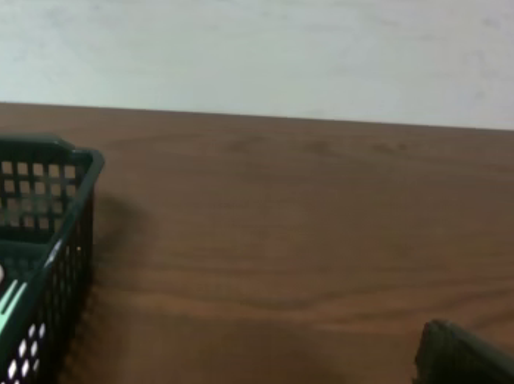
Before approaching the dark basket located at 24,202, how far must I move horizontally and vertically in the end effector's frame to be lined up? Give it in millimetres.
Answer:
left: 129 mm, down: 100 mm
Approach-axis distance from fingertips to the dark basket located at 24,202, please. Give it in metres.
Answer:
0.256 m
